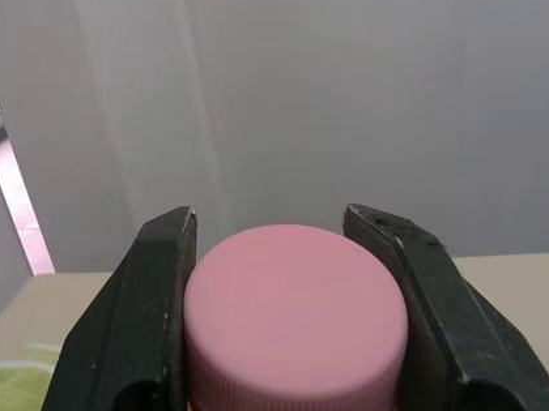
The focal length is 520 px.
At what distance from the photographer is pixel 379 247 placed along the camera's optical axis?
8.3 centimetres

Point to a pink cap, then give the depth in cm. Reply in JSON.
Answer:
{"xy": [296, 311], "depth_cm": 7.0}

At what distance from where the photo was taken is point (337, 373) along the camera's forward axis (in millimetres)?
63

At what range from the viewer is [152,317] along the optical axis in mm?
63

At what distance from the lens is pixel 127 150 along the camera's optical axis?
2.616 ft

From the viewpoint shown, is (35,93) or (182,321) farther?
(35,93)

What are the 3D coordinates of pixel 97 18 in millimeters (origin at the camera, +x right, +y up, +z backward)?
(-263, 278, -725)

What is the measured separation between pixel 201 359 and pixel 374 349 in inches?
0.85

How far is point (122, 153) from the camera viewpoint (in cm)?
78.5

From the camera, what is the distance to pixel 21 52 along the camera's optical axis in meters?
0.728

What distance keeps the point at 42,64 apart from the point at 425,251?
783mm

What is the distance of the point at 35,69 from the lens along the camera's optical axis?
0.735 m

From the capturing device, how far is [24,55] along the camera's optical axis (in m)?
0.729

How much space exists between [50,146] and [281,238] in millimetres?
797

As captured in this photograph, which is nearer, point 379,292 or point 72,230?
point 379,292

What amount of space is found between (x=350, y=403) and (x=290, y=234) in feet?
0.092

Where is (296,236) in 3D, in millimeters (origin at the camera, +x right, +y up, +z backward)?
(3, -5, -82)
